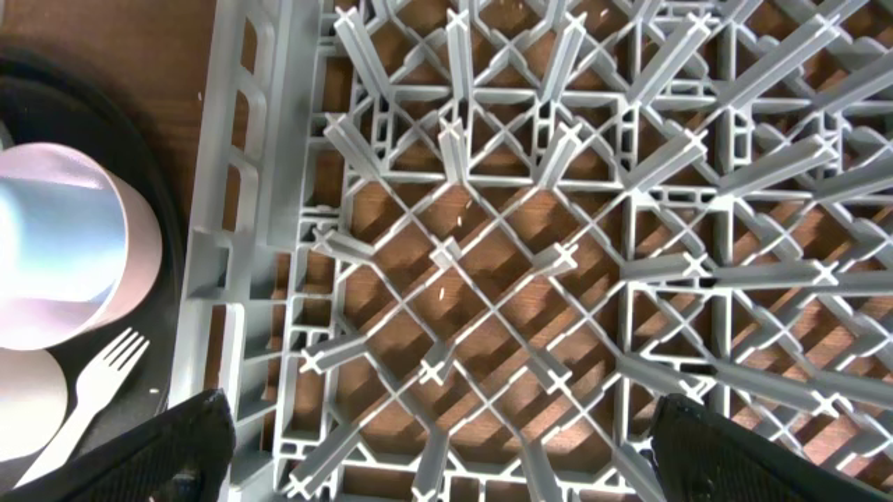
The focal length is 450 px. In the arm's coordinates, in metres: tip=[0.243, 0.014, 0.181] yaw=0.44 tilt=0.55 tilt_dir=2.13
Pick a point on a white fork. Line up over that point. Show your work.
White fork: pixel (106, 370)
Going straight down, the gripper lands at: (465, 344)
Gap right in the picture ≈ -0.239 m
Gap up in the picture ≈ -0.021 m
Picture right, in the arm's axes = (cos(yaw), sin(yaw)) = (cos(0.44), sin(0.44)) = (0.905, 0.426)
Picture up, in the arm's axes = (-sin(yaw), cos(yaw)) = (-0.426, 0.905)
Move = gap right × picture right + gap up × picture up = -0.239 × (0.905, 0.426) + (-0.021) × (-0.426, 0.905) = (-0.207, -0.121) m
Goal = tip + move = (0.243, 0.014) + (-0.207, -0.121) = (0.036, -0.107) m
Length of the move = √((-0.207)² + (-0.121)²) = 0.240 m
Lined up to begin with (within 0.02 m)? 0.240 ≥ 0.02, so no
